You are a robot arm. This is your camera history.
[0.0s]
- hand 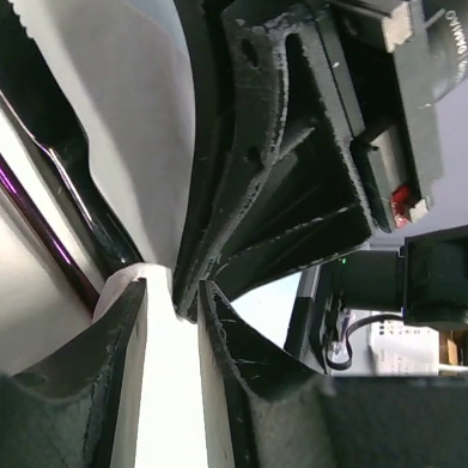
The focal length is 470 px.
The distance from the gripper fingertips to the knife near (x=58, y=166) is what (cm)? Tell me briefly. roughly 5.2 cm
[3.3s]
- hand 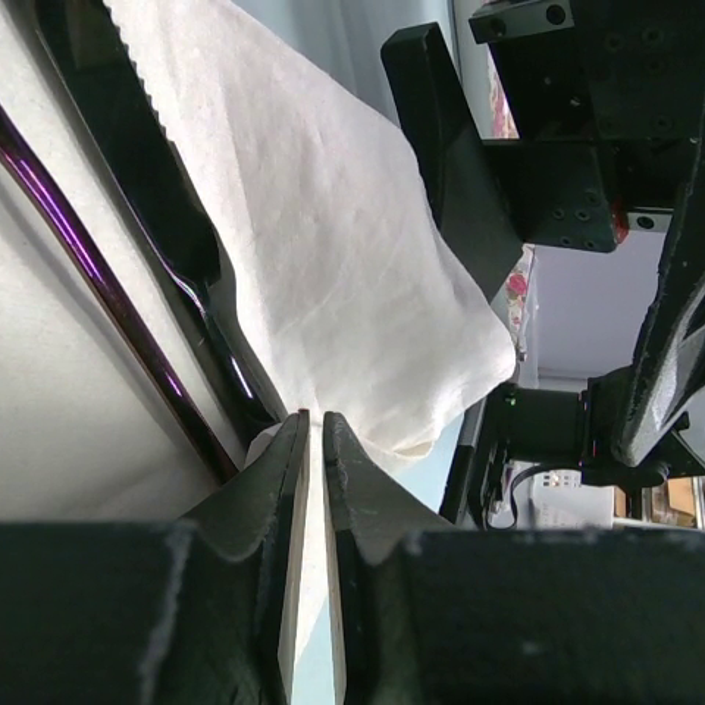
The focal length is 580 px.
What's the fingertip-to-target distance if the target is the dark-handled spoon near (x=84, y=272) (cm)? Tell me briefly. Looks like 7.3 cm.
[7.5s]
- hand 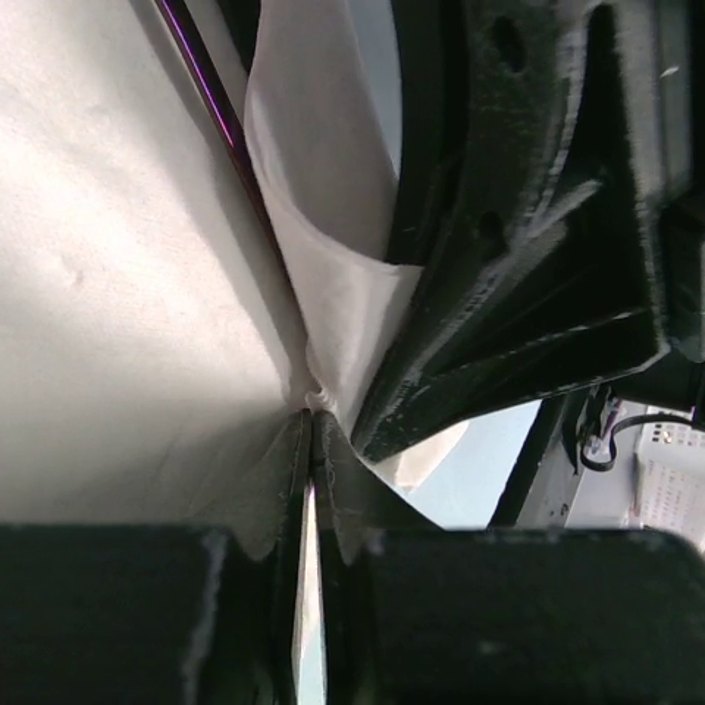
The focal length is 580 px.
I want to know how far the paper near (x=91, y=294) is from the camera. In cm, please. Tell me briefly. 9.9 cm.
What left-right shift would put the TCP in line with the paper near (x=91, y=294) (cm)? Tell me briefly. For the paper near (x=91, y=294): 3.7 cm to the left.
